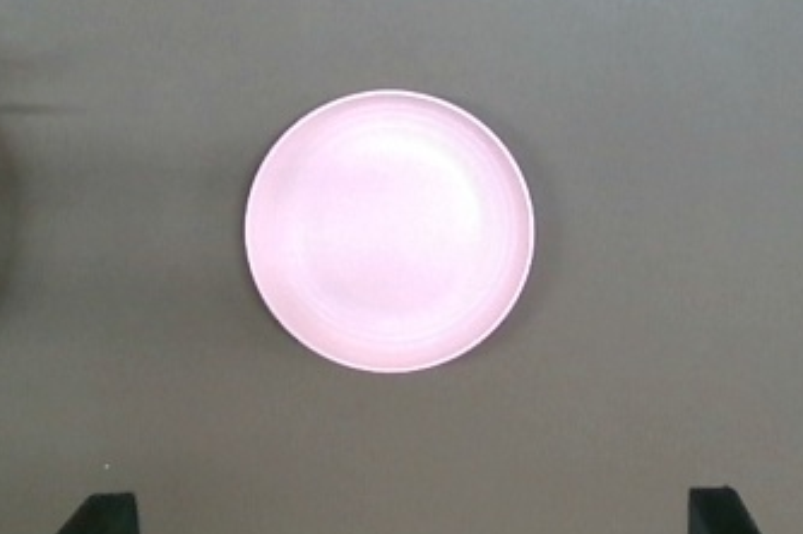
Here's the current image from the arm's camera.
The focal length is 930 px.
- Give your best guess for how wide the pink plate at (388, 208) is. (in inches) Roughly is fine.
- 8 inches
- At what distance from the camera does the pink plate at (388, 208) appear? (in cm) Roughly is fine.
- 65 centimeters
